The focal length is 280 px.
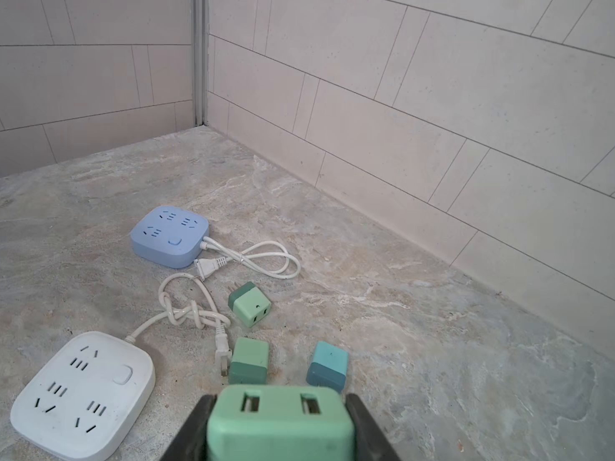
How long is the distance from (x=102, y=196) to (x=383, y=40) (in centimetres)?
55.4

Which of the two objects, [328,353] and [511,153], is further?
[511,153]

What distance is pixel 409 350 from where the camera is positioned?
40.6 cm

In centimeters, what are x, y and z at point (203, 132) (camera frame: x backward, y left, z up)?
(-74.2, 28.4, 24.3)

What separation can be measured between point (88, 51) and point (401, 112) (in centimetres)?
61.9

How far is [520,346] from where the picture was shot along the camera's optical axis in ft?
1.541

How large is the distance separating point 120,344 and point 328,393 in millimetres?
281

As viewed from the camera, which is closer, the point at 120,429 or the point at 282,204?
the point at 120,429

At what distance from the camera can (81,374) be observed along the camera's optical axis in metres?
0.238

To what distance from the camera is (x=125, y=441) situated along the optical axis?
23.5 cm

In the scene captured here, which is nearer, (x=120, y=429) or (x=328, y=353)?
(x=120, y=429)

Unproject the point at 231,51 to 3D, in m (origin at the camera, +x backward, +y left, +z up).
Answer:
(-0.692, 0.189, 0.402)

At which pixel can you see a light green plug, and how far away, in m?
(278, 433), 0.070 m

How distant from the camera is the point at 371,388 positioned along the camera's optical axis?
0.347 meters

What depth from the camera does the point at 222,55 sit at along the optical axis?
709 millimetres

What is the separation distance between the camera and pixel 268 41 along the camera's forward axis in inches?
24.98

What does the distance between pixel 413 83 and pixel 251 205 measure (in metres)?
0.350

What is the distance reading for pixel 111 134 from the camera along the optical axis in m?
0.633
